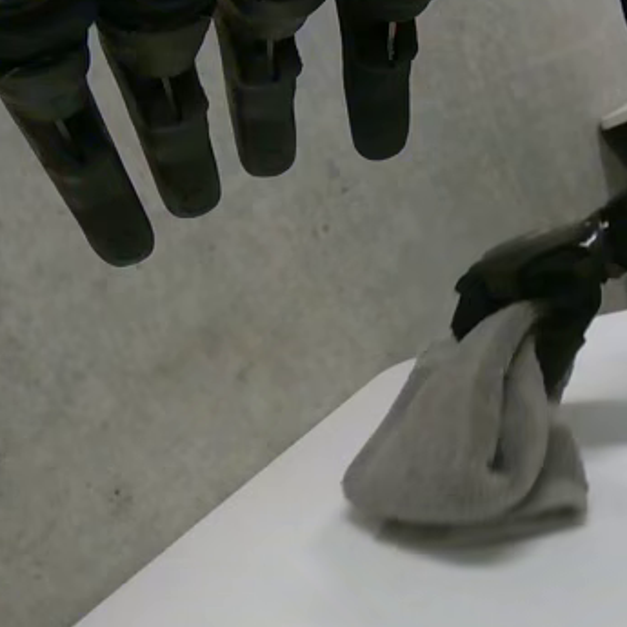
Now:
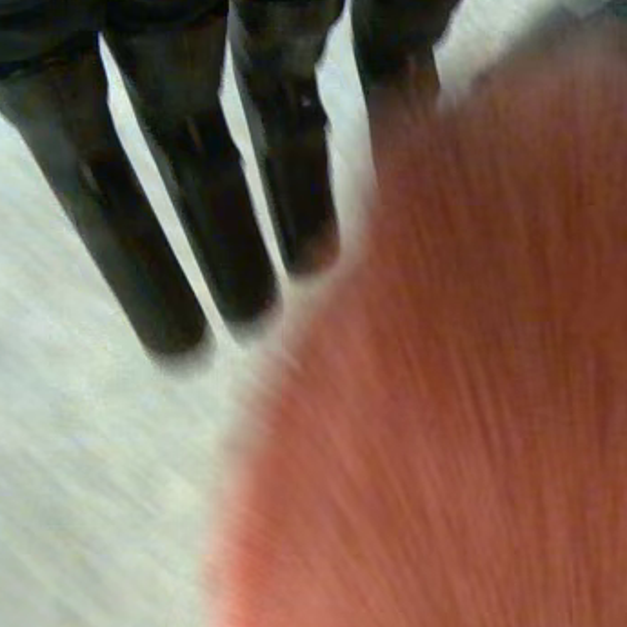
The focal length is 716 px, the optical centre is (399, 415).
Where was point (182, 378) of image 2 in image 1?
[117, 281]
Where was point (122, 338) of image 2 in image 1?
[64, 225]
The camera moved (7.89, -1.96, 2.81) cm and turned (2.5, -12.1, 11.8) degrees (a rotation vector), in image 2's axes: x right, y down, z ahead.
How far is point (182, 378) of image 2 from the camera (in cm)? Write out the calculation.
Match in image 1: (117, 281)
Lens distortion: small
With the camera's turn undone = (117, 281) rotated by (-2.5, 12.1, -11.8) degrees = (264, 361)
Shift in x = 264 - 182 = 82 px
Pixels from centre = 264 - 399 = -135 px
Depth = (focal length * move right - pixels from centre * move ahead) / shift = (716 * 7.89 - (-135) * 2.81) / 82 = (5649.24 - (-379.35)) / 82 = 6028.59 / 82 = 73.5 cm
